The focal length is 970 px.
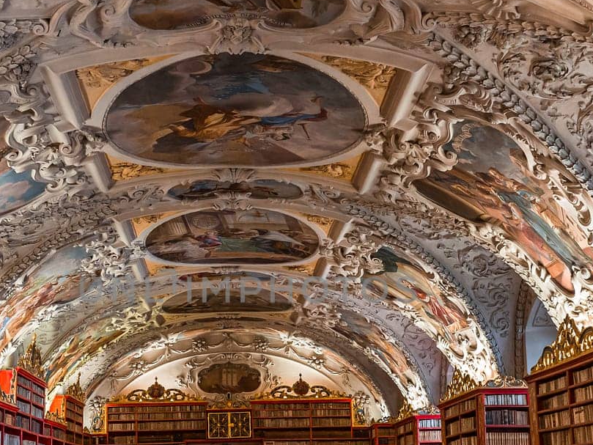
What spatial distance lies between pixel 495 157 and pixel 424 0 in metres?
3.04

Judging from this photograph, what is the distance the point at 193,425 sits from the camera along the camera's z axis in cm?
2800

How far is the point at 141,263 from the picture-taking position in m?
18.2

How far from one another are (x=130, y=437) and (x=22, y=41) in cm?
2065

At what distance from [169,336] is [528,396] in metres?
14.1

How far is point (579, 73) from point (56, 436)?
17.5 m

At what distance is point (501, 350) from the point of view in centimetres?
1630

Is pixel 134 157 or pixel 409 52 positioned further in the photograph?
pixel 134 157

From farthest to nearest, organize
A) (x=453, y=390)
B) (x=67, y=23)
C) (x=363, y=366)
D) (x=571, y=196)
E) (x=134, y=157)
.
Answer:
1. (x=363, y=366)
2. (x=453, y=390)
3. (x=134, y=157)
4. (x=571, y=196)
5. (x=67, y=23)

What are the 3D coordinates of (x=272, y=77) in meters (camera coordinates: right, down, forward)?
(-0.27, -1.56, 10.63)

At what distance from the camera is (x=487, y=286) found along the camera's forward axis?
16.0m

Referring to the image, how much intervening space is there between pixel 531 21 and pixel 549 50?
65cm

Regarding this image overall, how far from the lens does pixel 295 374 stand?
1139 inches

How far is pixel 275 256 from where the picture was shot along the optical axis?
61.0 ft

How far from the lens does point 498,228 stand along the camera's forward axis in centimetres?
1283

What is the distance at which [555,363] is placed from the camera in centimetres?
1259

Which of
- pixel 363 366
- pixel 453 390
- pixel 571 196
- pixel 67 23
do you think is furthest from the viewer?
pixel 363 366

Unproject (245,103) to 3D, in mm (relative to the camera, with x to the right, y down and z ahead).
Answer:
(-601, -1373, 11372)

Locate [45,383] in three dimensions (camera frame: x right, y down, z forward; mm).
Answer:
(-5594, 3567, 21188)

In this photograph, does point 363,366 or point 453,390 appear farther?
point 363,366

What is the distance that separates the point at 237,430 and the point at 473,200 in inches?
666

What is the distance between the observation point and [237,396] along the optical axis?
94.1 ft
